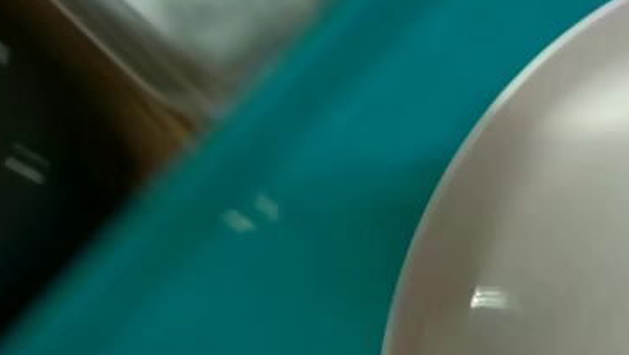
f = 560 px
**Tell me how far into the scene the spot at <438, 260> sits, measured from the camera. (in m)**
Depth: 0.095 meters.

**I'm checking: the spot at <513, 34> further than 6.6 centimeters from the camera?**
yes

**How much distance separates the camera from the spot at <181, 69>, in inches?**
I'd say 6.4 inches.

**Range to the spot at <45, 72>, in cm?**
Maybe 19.0 centimeters.

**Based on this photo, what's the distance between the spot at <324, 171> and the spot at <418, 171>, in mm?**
My estimate is 26 millimeters.

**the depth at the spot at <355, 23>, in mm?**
151 millimeters from the camera.

